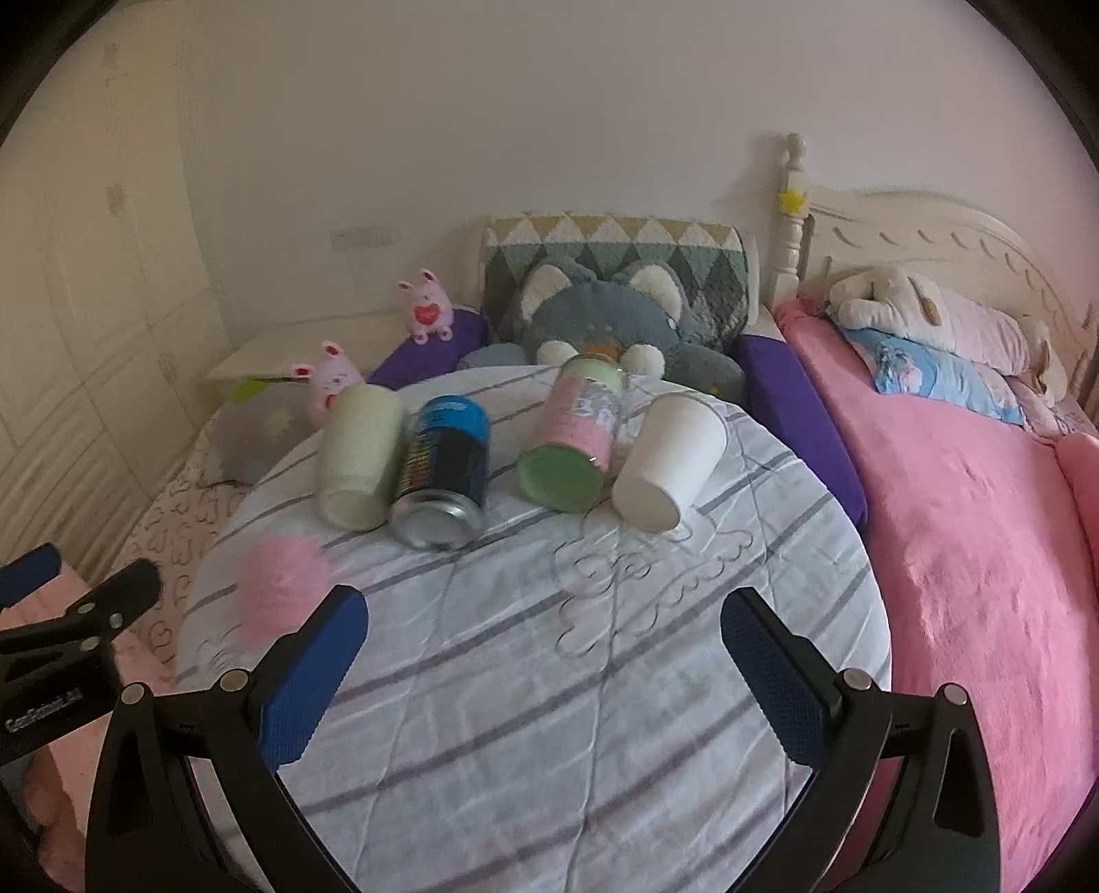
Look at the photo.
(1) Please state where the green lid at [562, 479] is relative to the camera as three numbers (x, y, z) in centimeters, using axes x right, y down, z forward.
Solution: (1.6, 0.6, 30.3)
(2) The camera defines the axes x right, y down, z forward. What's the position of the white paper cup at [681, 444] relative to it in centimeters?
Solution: (9.8, -1.9, 28.7)
